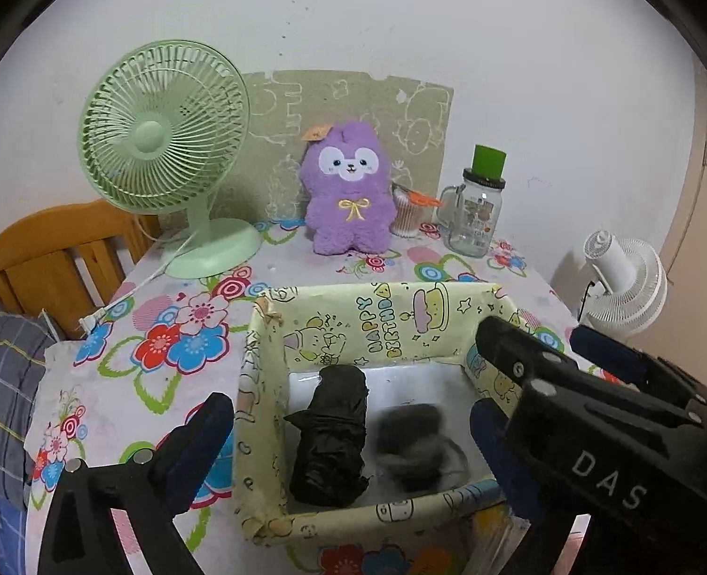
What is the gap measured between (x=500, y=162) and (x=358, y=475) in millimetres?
449

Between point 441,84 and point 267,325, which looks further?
point 441,84

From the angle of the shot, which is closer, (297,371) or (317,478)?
(317,478)

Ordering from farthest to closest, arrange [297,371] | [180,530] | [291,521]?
[297,371] > [180,530] > [291,521]

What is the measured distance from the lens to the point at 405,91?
41.7cm

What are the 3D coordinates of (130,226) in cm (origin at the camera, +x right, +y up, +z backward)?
(-42.7, 13.0, -42.8)

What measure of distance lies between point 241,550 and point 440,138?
625 millimetres

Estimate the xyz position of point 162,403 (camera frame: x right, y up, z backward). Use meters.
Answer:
(-0.178, -0.104, -0.210)

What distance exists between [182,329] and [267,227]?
0.269 m

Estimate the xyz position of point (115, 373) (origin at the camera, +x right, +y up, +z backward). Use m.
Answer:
(-0.259, -0.086, -0.224)

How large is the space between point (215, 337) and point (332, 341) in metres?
0.148

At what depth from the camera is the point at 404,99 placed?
0.426 metres

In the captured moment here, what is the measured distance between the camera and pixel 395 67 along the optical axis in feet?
1.274

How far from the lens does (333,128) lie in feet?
1.387

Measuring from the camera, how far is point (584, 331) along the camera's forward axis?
0.434ft

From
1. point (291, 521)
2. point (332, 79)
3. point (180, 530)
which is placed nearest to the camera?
point (291, 521)

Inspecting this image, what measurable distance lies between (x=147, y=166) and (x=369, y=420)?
33.5cm

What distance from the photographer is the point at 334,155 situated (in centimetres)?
40.4

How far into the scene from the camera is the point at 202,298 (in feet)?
1.099

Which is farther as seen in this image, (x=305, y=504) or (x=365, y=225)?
(x=365, y=225)

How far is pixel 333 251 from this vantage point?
0.425 meters

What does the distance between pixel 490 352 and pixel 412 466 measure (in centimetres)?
13.3

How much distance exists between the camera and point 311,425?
0.174 m
